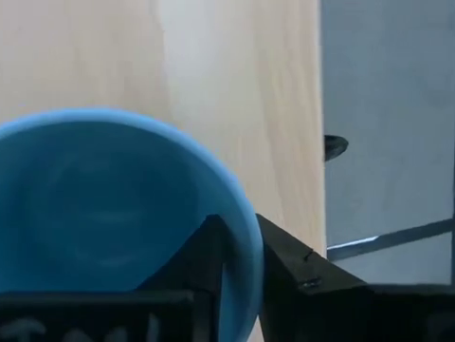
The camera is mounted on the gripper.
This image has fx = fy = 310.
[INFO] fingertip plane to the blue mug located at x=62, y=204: 0.024 m
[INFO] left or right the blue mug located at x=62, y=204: left
